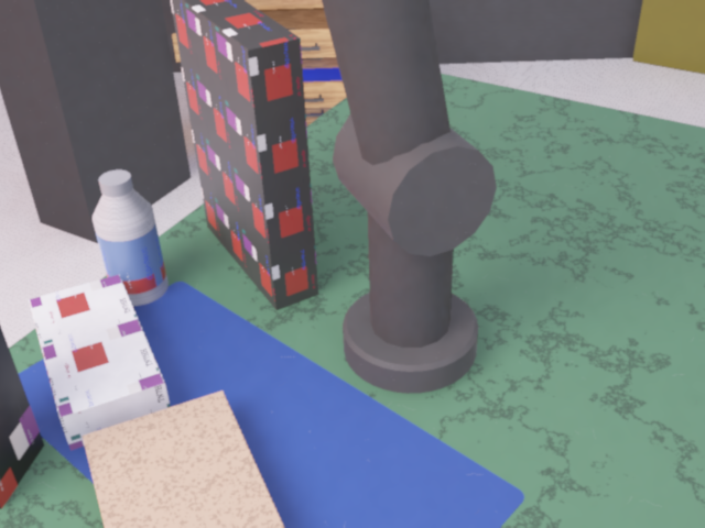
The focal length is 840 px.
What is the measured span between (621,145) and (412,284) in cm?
54.2

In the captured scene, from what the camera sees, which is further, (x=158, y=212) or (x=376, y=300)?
(x=158, y=212)

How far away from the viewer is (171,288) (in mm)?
897

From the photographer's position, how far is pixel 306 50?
7.089 ft

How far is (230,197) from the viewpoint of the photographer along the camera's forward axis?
872 millimetres

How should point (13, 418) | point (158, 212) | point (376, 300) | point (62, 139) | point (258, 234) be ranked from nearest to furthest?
point (13, 418) < point (376, 300) < point (258, 234) < point (62, 139) < point (158, 212)

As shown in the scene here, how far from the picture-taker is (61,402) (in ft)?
2.32

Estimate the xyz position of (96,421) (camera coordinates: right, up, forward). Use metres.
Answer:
(-0.216, -0.133, 0.713)

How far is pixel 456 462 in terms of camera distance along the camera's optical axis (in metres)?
0.69

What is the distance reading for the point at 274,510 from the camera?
624 millimetres

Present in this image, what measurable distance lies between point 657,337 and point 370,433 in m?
0.30

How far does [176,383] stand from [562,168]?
0.57 metres

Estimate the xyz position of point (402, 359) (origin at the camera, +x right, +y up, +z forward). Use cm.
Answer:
(4.5, -8.5, 74.6)

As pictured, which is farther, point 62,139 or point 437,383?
point 62,139

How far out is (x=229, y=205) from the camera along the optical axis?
884 millimetres

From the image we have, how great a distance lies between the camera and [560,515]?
648 millimetres

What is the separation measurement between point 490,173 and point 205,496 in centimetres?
33.2

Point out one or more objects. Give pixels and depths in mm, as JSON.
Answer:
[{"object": "bottle", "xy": [129, 239], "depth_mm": 828}]
